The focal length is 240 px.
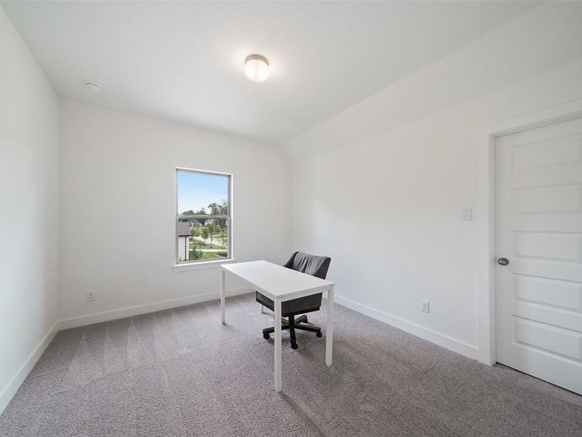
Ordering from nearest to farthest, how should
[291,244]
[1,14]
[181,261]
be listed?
[1,14] → [181,261] → [291,244]

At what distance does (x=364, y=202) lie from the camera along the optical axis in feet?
10.9

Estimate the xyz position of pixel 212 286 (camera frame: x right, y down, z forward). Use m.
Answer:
(-1.24, 1.08, 3.78)

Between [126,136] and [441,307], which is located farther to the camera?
[126,136]

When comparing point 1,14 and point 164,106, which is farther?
point 164,106

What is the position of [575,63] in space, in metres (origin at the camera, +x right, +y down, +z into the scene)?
(2.02, -1.09, 1.70)

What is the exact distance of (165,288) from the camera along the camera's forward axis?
11.2 feet

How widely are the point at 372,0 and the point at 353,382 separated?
107 inches

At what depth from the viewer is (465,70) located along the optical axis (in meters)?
2.05

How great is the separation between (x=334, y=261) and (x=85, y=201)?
11.3ft

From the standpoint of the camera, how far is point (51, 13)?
5.39ft

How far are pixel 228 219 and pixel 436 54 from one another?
3.37 metres

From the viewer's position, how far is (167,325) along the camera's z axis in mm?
2904

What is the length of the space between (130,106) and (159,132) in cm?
46

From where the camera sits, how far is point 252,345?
2.46m

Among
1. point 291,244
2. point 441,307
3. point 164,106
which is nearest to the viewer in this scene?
point 441,307

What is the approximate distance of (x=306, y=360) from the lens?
2.20 meters

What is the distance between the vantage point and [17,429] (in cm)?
147

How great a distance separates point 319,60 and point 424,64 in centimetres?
94

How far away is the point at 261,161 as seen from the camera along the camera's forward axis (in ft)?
14.2

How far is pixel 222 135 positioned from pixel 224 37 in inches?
85.1

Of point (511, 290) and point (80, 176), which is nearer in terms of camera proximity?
point (511, 290)

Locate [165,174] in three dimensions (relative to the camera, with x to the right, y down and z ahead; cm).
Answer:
(-180, -63, 341)
